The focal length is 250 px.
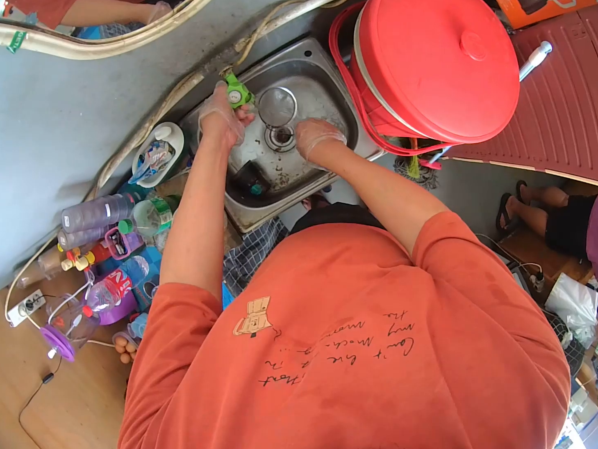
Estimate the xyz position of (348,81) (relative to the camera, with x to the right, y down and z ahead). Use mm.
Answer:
(116, -341, 525)

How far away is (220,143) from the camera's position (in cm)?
37.7

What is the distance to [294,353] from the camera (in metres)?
0.212

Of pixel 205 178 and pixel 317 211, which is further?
pixel 317 211

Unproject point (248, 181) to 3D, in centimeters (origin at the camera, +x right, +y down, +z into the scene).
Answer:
(-15.5, -13.1, 75.9)

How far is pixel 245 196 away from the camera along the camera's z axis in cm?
75.8

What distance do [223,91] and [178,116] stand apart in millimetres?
279

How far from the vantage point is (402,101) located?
0.374 meters

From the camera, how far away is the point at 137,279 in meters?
0.720

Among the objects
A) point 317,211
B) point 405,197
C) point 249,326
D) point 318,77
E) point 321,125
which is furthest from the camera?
point 318,77

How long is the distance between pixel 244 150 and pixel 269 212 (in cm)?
25.0

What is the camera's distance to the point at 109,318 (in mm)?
669

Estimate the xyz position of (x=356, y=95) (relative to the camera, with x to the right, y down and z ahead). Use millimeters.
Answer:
(134, -306, 534)

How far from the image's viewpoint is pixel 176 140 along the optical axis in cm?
57.4

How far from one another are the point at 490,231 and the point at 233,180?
5.465 feet

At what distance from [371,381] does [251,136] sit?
0.795m

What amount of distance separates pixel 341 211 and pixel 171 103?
0.450 m

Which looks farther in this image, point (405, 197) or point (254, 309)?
point (405, 197)

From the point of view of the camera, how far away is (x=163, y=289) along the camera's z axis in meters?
0.315

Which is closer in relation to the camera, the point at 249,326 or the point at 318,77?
the point at 249,326

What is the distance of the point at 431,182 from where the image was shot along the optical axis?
1327 mm

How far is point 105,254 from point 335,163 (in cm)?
78.3

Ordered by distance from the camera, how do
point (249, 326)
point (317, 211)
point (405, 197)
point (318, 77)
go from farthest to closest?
point (318, 77), point (317, 211), point (405, 197), point (249, 326)
